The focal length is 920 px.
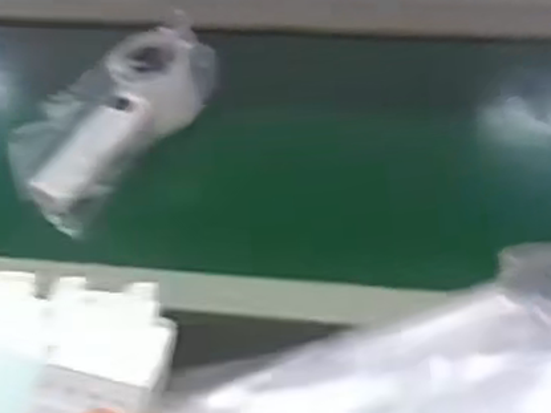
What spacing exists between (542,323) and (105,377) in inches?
9.48

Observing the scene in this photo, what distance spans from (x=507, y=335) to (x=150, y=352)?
0.648 ft

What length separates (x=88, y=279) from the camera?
0.538 m

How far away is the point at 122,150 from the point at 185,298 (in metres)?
0.178

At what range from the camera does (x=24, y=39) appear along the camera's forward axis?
0.986 metres

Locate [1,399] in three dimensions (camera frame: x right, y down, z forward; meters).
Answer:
(-0.141, 0.099, 0.479)

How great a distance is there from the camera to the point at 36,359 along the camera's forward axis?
493mm

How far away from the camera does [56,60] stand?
0.993 metres

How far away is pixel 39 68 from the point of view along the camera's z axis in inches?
38.86

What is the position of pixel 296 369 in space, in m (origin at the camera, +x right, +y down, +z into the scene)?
(0.012, 0.093, 0.533)

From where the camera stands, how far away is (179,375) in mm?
540

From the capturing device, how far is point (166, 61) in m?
0.678

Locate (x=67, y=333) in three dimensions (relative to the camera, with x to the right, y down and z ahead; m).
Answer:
(-0.113, 0.069, 0.503)

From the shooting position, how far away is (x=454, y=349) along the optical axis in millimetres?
520

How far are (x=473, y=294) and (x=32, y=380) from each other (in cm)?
24.8

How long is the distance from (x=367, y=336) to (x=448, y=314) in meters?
0.048

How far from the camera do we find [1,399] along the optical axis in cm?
47.9

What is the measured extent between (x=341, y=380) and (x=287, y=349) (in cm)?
4.2
